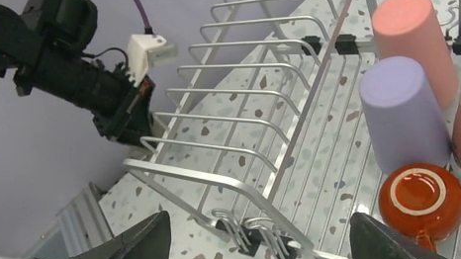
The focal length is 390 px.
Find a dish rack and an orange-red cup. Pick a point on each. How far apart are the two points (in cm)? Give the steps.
Dish rack: pixel (267, 161), depth: about 32.5 cm
Orange-red cup: pixel (420, 198), depth: about 37.0 cm
Gap across the image: about 15.0 cm
Depth gap = 37.0 - 32.5 = 4.5 cm
Distance = sqrt(gap across the image^2 + depth gap^2) = sqrt(15.0^2 + 4.5^2) = 15.7 cm
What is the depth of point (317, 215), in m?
0.527
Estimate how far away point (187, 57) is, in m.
0.729
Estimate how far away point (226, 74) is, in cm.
76.8
